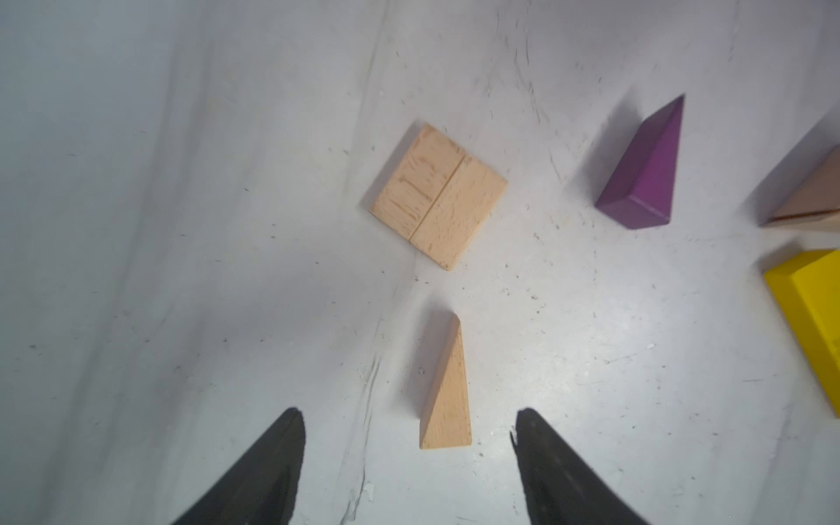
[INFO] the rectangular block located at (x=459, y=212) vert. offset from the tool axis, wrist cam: 3.5cm up
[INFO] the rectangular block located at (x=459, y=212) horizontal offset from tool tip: 2.6cm right
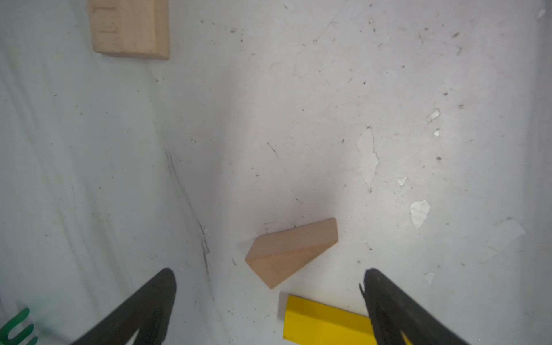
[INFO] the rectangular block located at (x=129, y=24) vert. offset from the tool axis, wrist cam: 11.3cm up
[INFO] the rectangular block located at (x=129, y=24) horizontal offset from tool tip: 10.1cm left
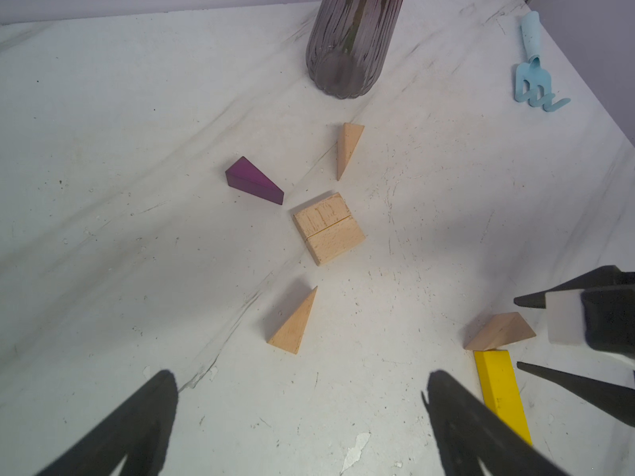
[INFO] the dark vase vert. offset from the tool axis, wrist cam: 14.7cm up
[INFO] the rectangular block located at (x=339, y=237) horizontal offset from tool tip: 3.5cm right
